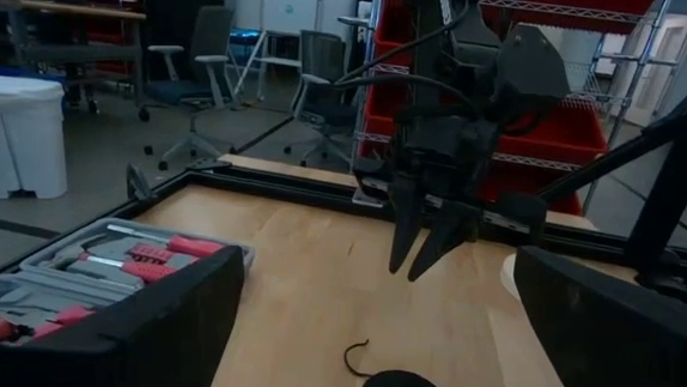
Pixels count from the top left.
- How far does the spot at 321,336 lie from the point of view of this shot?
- 38.7 cm
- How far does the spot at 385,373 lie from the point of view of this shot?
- 30.7 cm
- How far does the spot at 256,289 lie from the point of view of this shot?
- 44.1 cm
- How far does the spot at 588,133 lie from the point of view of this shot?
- 192.2 cm
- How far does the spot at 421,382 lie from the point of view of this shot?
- 30.2 cm
